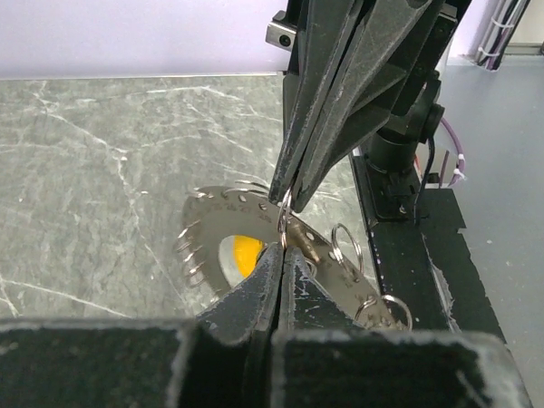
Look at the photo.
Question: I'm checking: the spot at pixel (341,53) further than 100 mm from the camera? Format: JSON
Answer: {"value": true}

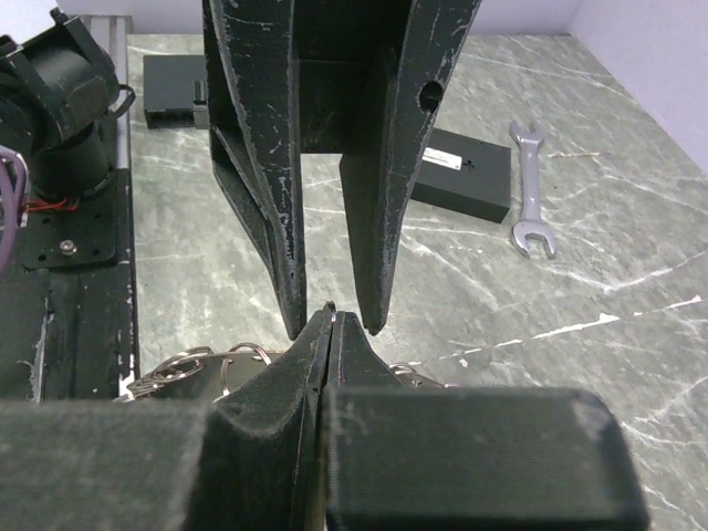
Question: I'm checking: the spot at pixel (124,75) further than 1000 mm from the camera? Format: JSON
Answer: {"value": false}

